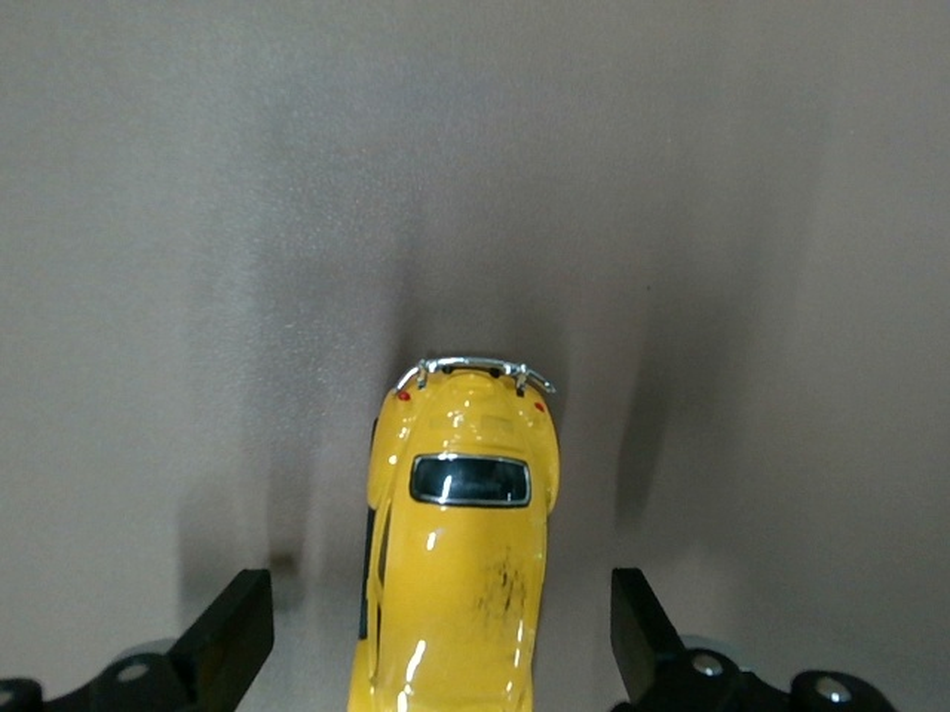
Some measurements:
What's the lateral misalignment of the yellow beetle car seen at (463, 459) relative to the jaws, in mm? A rough figure will do.
7 mm to the right.
Need the vertical delta between the gripper's pointing axis and the yellow beetle car in end-effector coordinates. [mm] A rough figure will do.
45 mm up.
What depth would a depth sensor at the camera report for the yellow beetle car, in mm? A rough figure will do.
Roughly 122 mm.
